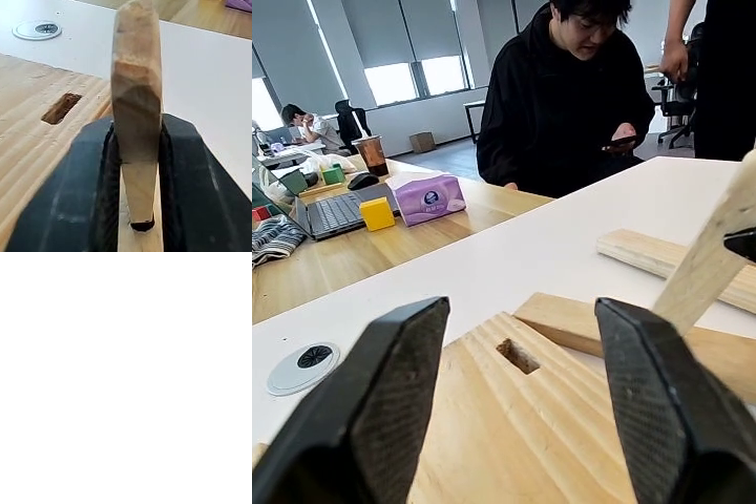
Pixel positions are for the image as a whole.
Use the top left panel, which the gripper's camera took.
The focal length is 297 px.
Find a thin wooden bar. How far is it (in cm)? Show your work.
Location: (138, 74)
Endpoints: (113, 114), (162, 114)
Size in pixels = 162 − 113 = 49 px
Real size ≈ 1.3 cm
Distance from the camera = focal length × real size ÷ size in pixels = 297 × 1.3 ÷ 49 = 7.9 cm
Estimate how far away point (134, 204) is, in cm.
11.2
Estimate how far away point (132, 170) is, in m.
0.094
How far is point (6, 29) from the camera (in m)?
0.352
